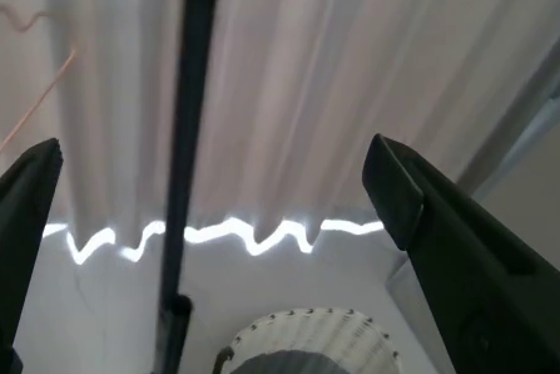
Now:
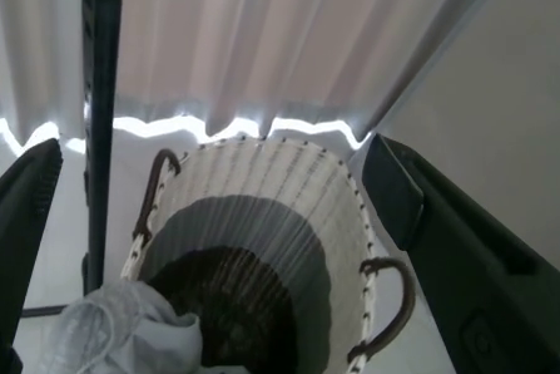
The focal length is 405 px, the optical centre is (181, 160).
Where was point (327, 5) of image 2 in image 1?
[374, 133]
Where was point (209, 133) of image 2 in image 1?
[258, 240]
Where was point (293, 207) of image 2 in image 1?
[340, 363]
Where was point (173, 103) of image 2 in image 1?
[223, 212]
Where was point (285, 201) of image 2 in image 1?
[332, 356]
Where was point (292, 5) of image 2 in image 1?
[338, 136]
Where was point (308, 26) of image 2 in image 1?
[355, 151]
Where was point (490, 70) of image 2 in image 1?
[547, 208]
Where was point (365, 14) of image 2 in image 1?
[412, 139]
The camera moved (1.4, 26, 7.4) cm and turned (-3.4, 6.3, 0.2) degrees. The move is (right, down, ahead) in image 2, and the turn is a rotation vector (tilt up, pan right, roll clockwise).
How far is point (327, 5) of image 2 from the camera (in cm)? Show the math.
Match in image 1: (374, 133)
Lens distortion: small
Corrected for the turn = (374, 133) rotated by (3.4, -6.3, -0.2) degrees = (323, 110)
Disparity in y = 110 - 5 = 105 px
Pixels from centre = 110 - 160 = -50 px
Depth = (focal length * move down - pixels from centre * move ahead) / disparity = (405 * 26 - (-50) * 7.4) / 105 = (10530 - (-370)) / 105 = 10900 / 105 = 103.8 cm
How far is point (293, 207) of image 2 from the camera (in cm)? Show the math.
Match in image 1: (340, 363)
Lens distortion: small
Corrected for the turn = (340, 363) rotated by (3.4, -6.3, -0.2) degrees = (288, 327)
Disparity in y = 327 - 207 = 120 px
Pixels from centre = 327 - 160 = 167 px
Depth = (focal length * move down - pixels from centre * move ahead) / disparity = (405 * 26 - 167 * 7.4) / 120 = (10530 - 1235.8) / 120 = 9294.2 / 120 = 77.5 cm
